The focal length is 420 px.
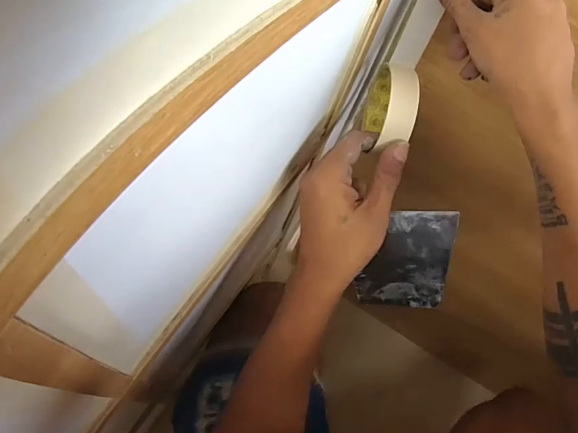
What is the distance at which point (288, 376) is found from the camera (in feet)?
1.192

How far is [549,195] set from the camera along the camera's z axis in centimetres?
24.0

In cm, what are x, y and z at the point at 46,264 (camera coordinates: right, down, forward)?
(-6.7, 1.3, 10.0)

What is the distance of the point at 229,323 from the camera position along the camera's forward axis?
0.571 metres

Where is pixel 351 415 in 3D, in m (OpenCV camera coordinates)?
(0.123, 0.397, 0.754)

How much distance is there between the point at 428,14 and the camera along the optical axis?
303 mm

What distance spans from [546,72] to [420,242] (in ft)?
0.618

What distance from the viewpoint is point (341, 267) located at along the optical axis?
341 millimetres

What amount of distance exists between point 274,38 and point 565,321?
0.268 meters

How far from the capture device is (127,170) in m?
0.115

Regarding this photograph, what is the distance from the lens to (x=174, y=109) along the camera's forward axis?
0.388 ft

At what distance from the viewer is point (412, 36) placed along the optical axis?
1.045ft

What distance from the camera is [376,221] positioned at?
13.41 inches

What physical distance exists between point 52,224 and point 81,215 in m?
0.011

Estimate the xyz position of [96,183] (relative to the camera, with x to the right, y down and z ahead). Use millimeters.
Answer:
(-52, -9, 104)
